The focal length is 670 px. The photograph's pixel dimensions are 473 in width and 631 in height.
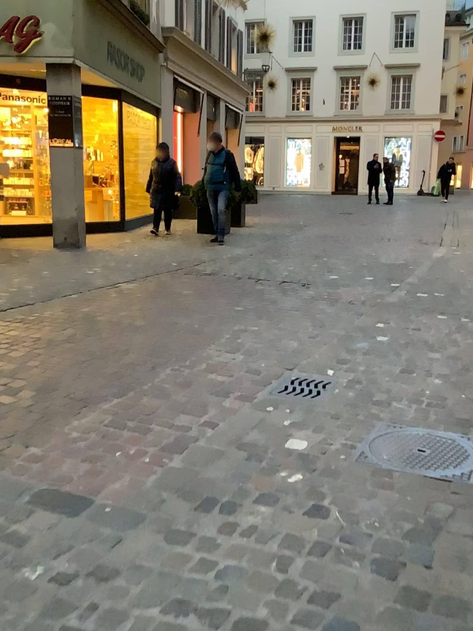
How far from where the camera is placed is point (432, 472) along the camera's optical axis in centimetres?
279

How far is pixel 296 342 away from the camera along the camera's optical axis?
4780 mm

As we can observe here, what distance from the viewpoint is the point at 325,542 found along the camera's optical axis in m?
2.28

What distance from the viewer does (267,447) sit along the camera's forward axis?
10.1 feet

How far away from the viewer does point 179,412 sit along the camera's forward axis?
11.4ft

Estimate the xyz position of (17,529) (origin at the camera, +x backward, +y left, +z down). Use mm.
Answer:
(-2373, 753, 737)

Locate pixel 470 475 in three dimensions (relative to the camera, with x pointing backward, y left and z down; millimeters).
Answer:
(-2750, -958, 655)

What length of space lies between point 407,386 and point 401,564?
185 cm

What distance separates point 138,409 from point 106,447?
0.48 meters

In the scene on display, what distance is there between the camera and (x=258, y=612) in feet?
6.30

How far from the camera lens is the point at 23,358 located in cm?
427

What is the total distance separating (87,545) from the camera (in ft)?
7.50

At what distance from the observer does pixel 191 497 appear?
103 inches

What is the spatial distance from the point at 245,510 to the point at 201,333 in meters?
2.53

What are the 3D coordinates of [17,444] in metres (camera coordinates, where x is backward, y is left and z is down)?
(-3.07, 0.98, 0.57)
